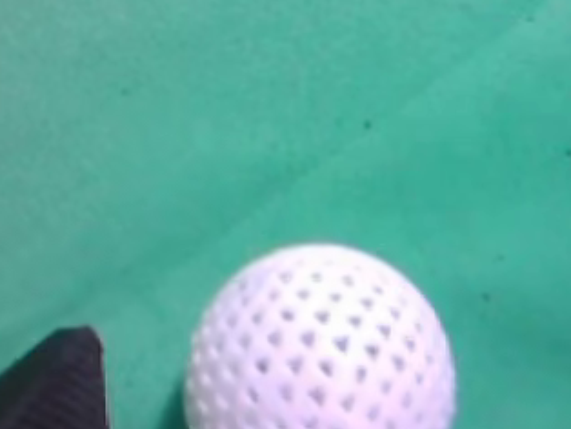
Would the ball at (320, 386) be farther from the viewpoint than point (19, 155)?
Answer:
Nope
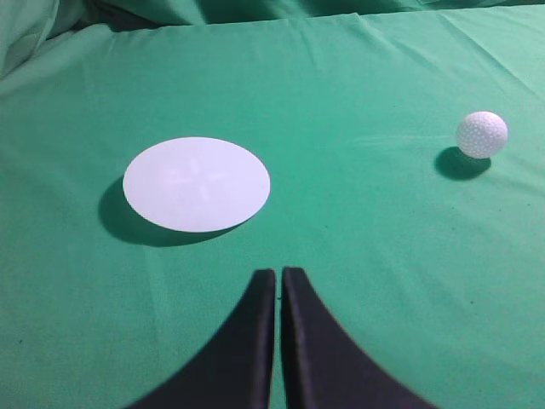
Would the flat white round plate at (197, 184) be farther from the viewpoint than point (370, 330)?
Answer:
Yep
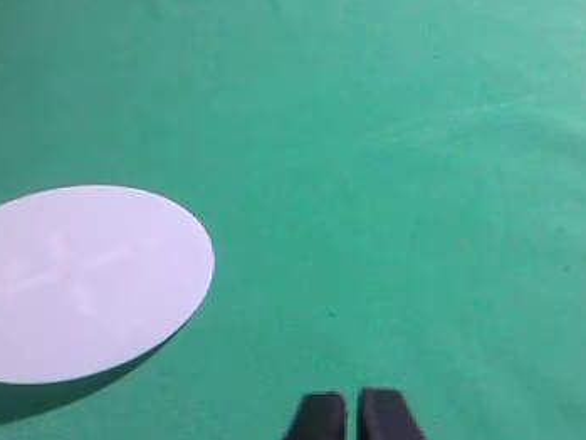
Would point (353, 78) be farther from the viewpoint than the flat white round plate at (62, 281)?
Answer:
Yep
